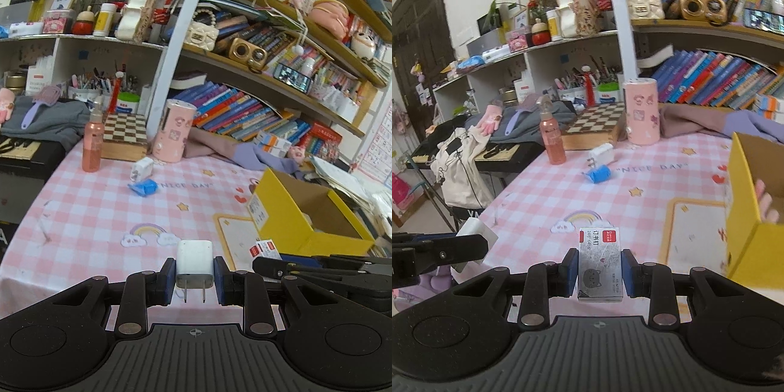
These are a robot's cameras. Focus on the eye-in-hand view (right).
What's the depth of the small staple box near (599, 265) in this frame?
5.4 inches

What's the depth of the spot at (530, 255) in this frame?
13.2 inches

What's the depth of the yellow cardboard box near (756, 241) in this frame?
6.8 inches

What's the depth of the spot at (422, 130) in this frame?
69.9 inches

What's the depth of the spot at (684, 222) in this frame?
13.1 inches

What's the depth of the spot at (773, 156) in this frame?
11.3 inches

